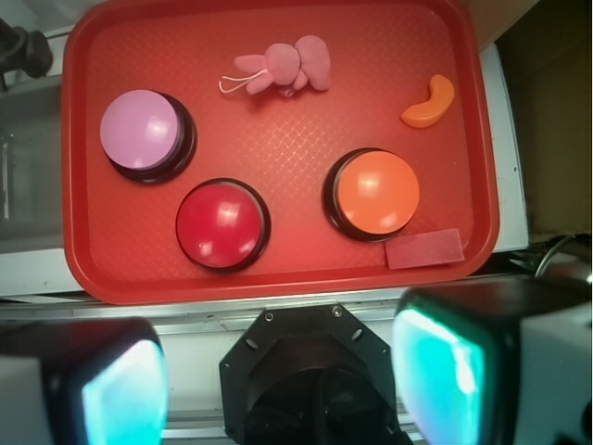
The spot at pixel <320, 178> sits 30 centimetres from the camera.
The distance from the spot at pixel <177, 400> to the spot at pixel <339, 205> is 24 centimetres.
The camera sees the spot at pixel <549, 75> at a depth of 27 centimetres.
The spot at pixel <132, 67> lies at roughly 30 centimetres from the camera.
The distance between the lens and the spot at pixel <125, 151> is 27 centimetres.
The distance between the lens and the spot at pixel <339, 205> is 27 centimetres.
